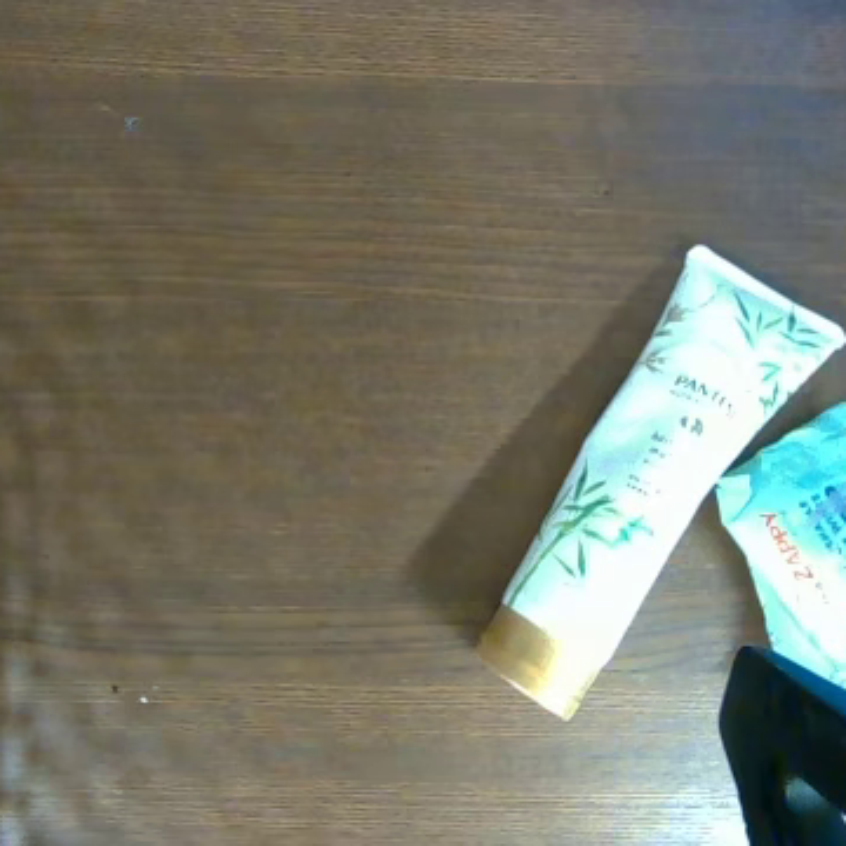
<question>Does the end effector have to travel left to line up with the tube at pixel (x=739, y=344)? Answer yes or no.</question>
<answer>No.</answer>
<question>How far should I advance the hand so its fingertips are level with the tube at pixel (x=739, y=344)? Roughly is fine. Don't use digits.</question>
<answer>Twenty-four centimetres.</answer>
